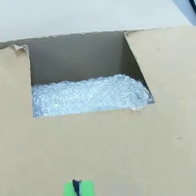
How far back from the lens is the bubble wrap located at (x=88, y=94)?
The depth of the bubble wrap located at (x=88, y=94) is 27.6 centimetres.
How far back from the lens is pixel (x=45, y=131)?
The depth of pixel (x=45, y=131) is 19.9 centimetres.
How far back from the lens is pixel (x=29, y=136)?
The depth of pixel (x=29, y=136) is 19.6 centimetres.
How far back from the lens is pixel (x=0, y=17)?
The depth of pixel (x=0, y=17) is 32.9 centimetres.
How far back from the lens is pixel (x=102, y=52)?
The depth of pixel (x=102, y=52) is 33.0 centimetres.
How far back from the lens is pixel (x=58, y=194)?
The depth of pixel (x=58, y=194) is 16.3 centimetres.
